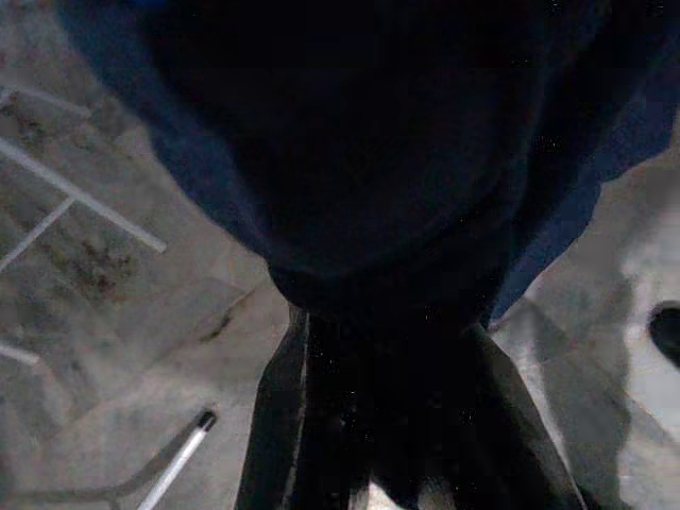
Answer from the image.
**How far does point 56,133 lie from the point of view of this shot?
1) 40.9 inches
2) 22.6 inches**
1) 40.9 inches

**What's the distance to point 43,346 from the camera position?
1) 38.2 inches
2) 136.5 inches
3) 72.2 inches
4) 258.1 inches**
1) 38.2 inches

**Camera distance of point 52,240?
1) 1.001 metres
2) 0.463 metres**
1) 1.001 metres

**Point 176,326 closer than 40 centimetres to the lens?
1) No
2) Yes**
1) No

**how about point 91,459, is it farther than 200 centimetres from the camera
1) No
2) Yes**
1) No

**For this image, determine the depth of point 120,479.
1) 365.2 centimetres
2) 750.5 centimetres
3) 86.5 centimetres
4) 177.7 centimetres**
3) 86.5 centimetres

